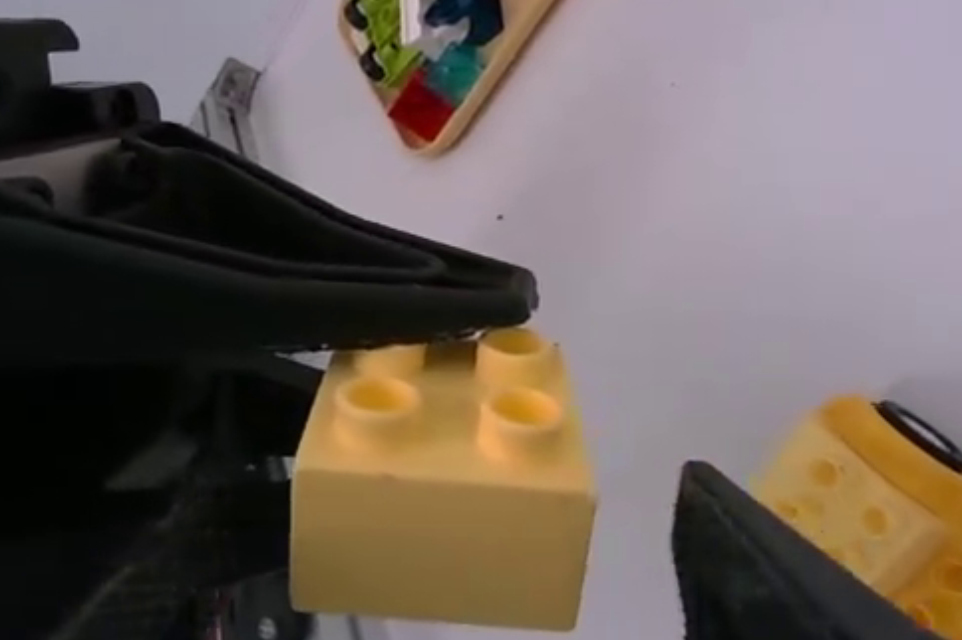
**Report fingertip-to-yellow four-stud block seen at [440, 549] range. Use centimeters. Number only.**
1.1

